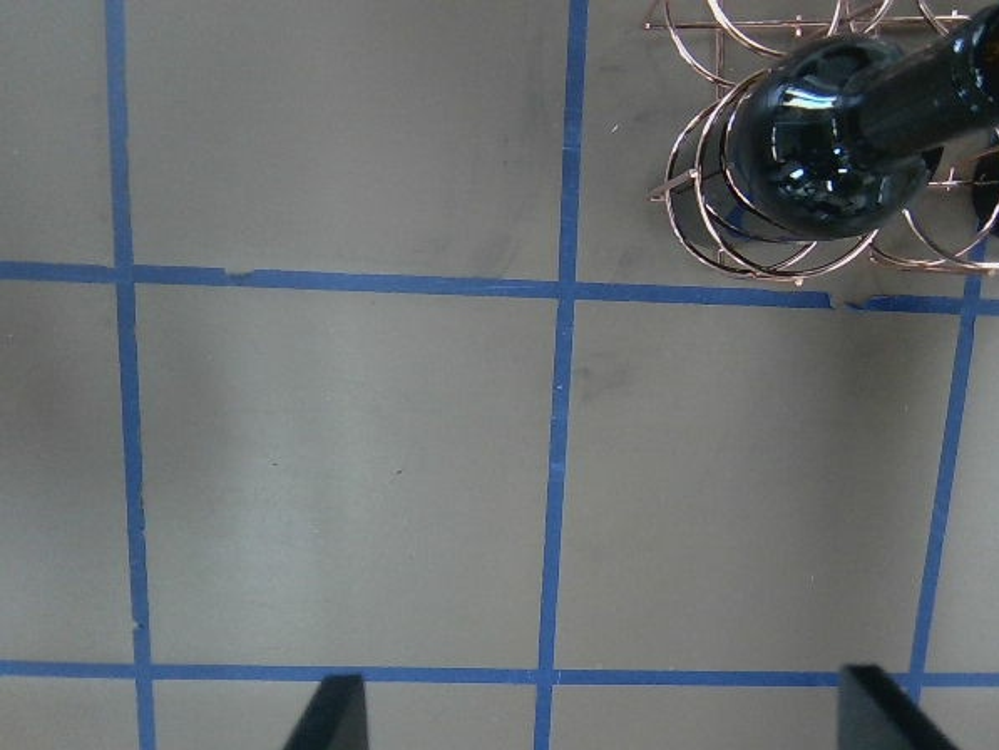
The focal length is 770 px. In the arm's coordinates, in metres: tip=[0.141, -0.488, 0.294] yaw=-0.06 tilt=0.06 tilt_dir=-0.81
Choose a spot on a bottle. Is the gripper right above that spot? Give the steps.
Bottle: at (827, 146)
Going straight down, the gripper lands at: (540, 435)
Offset right in the image ≈ 0.091 m
Offset up in the image ≈ 0.129 m
Image right, in the arm's axes = (cos(yaw), sin(yaw)) = (cos(-0.06), sin(-0.06)) = (0.998, -0.060)
Image up, in the arm's axes = (-sin(yaw), cos(yaw)) = (0.060, 0.998)
Move = offset right × image right + offset up × image up = 0.091 × (0.998, -0.060) + 0.129 × (0.060, 0.998) = (0.099, 0.123) m
Target = tip + move = (0.141, -0.488) + (0.099, 0.123) = (0.240, -0.365) m
Length of the move = √(0.099² + 0.123²) = 0.158 m
Lined up (within 0.02 m)? 0.158 ≥ 0.02, so no
